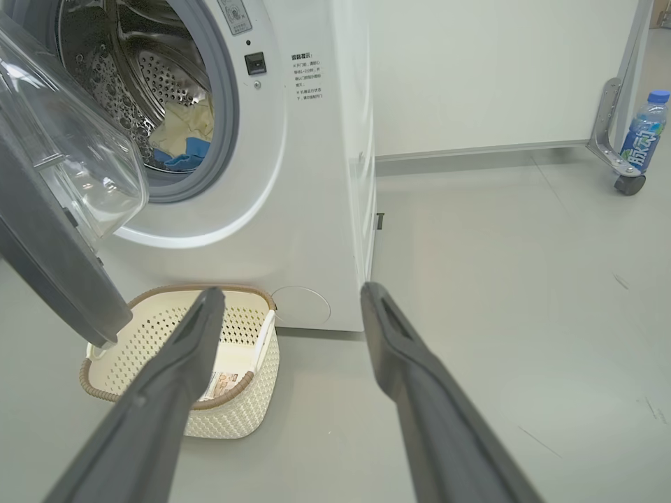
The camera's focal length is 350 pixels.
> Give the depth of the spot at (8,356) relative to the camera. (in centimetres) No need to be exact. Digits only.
71
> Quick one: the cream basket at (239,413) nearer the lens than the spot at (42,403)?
yes
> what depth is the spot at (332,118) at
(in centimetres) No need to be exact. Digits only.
39
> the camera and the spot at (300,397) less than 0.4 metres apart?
no
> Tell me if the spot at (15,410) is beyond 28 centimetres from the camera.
yes
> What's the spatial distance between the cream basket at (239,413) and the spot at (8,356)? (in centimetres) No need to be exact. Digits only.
69
